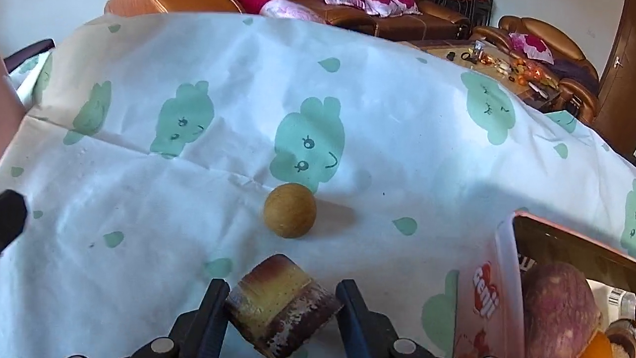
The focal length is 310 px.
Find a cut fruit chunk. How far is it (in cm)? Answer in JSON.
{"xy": [281, 310], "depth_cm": 9.1}
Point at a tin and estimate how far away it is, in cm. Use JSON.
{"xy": [495, 265], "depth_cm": 10.2}
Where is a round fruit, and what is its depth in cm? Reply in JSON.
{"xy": [290, 217], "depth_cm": 14.1}
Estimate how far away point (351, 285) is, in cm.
10.4
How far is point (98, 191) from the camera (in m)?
0.170
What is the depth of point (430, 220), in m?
0.161
